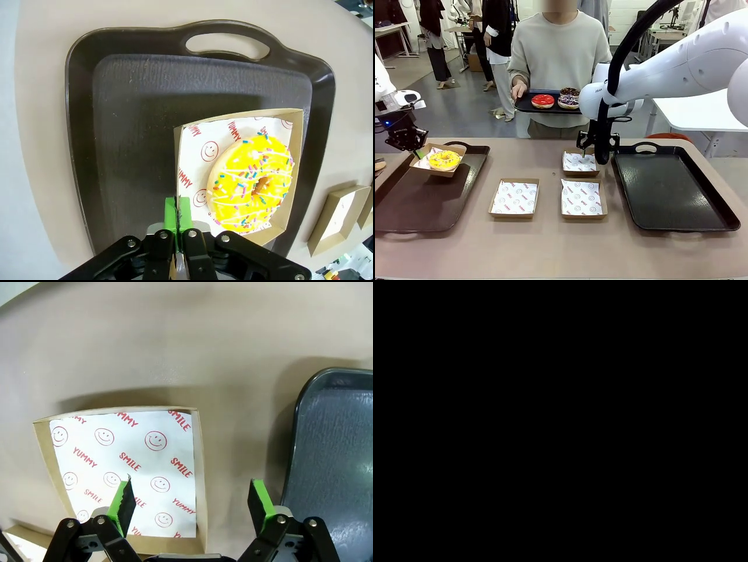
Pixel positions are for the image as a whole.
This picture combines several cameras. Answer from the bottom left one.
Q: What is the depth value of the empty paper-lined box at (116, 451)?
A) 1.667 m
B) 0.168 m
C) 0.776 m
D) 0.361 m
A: B) 0.168 m
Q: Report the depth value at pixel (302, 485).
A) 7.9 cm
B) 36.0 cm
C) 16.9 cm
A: C) 16.9 cm
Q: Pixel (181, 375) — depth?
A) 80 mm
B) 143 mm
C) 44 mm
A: B) 143 mm
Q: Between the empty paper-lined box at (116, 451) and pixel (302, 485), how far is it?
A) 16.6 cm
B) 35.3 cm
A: A) 16.6 cm
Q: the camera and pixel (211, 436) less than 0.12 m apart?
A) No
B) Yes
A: A) No
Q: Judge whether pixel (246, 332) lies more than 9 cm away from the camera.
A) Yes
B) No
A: A) Yes
